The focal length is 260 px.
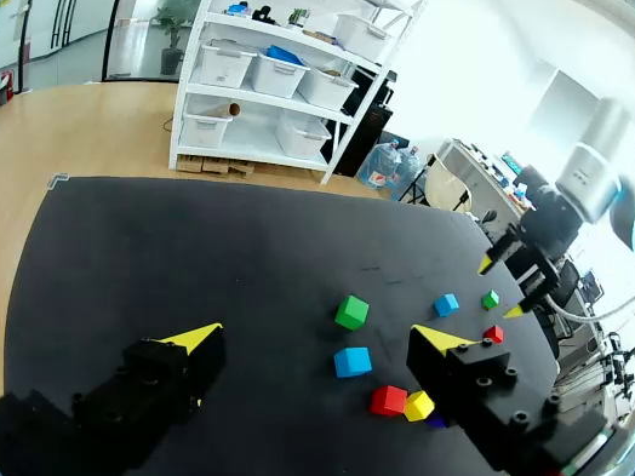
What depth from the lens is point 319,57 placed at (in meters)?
1.509

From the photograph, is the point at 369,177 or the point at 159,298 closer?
the point at 159,298

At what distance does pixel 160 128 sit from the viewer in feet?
5.152

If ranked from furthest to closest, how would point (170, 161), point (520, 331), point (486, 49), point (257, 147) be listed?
point (486, 49)
point (257, 147)
point (170, 161)
point (520, 331)

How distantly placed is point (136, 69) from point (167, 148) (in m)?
1.823

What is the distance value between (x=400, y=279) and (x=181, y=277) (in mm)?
348

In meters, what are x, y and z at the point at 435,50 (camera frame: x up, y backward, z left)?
(1.786, -1.748, -1.131)

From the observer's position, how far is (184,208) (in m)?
0.334

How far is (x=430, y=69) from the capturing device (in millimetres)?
1894

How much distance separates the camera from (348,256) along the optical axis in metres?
0.414

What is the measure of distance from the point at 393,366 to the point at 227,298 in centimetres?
23.4

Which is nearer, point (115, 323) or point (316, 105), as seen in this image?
point (115, 323)

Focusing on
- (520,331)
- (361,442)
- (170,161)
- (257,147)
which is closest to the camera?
(361,442)

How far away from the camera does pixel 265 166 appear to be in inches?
70.10

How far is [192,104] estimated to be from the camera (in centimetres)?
124.1

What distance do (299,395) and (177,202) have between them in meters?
0.305

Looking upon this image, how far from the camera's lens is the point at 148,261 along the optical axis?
259mm

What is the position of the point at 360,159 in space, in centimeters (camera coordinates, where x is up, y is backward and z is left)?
(65.9, -204.7, -36.1)

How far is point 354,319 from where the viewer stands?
0.304 meters

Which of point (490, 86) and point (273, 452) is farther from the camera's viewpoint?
point (490, 86)

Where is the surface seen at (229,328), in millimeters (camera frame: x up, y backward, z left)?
(-100, -256, 96)

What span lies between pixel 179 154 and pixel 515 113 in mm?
3916

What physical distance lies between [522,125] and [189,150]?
3.869m
